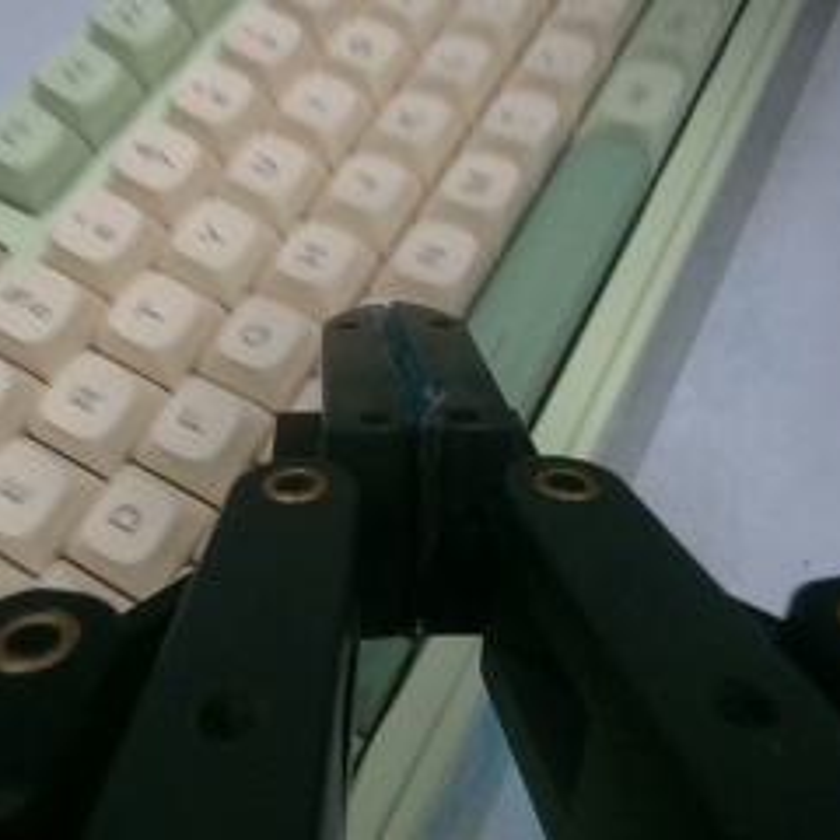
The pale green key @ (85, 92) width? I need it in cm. About 1.9 cm.
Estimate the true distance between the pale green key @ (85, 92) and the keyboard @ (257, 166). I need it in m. About 0.039 m.
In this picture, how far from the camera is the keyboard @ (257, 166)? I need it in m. About 0.147 m.
